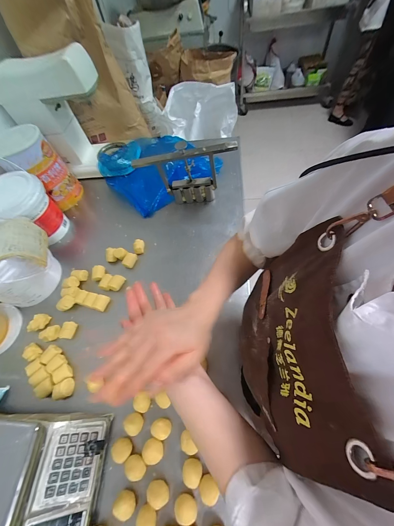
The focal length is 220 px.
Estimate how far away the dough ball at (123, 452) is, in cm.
48.5
